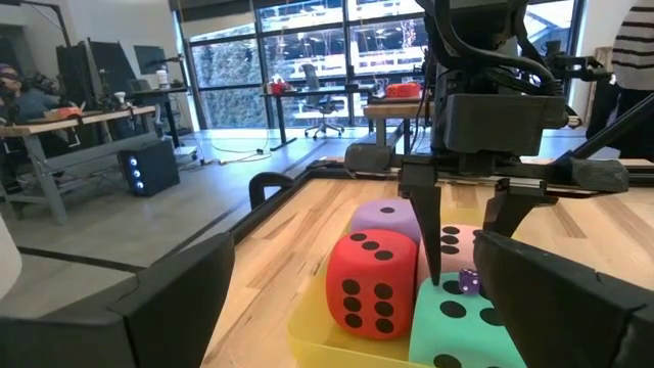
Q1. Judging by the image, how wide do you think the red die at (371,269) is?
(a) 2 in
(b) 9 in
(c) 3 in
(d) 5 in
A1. c

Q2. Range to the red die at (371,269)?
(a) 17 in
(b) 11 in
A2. b

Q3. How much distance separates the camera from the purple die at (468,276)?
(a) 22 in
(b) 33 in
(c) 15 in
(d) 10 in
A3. d

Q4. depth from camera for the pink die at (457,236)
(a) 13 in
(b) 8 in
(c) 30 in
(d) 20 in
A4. a

